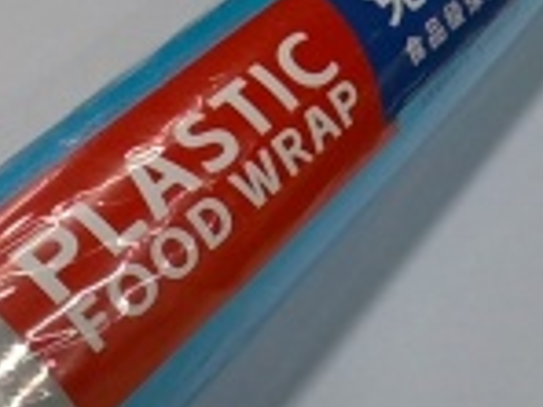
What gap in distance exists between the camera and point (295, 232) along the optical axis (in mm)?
172

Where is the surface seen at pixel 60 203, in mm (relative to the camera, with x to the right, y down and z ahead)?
(-39, 0, 145)

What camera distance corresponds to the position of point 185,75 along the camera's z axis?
6.62 inches

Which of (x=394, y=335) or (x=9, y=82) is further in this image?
(x=9, y=82)

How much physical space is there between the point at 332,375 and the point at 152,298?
0.185ft

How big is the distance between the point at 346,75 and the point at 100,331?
0.261ft

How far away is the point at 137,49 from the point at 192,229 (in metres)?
0.15

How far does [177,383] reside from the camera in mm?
153

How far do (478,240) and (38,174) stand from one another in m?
0.12

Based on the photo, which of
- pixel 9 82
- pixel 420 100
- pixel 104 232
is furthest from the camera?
pixel 9 82

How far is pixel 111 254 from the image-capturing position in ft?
0.47

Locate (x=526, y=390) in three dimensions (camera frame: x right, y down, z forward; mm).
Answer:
(54, 41, 180)

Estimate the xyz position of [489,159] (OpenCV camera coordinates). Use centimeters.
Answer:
(5.8, -1.1, 23.5)

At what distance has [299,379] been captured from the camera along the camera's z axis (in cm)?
18.4

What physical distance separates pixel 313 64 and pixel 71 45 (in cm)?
14.2

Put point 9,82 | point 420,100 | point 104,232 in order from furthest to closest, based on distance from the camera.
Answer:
point 9,82 → point 420,100 → point 104,232

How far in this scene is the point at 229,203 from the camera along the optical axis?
15.9 centimetres

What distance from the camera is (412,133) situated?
7.88 inches

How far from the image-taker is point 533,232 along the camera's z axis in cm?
21.4

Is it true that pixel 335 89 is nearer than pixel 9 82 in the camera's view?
Yes

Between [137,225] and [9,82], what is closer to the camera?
[137,225]

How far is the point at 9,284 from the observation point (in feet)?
0.44

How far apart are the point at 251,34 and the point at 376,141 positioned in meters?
0.04
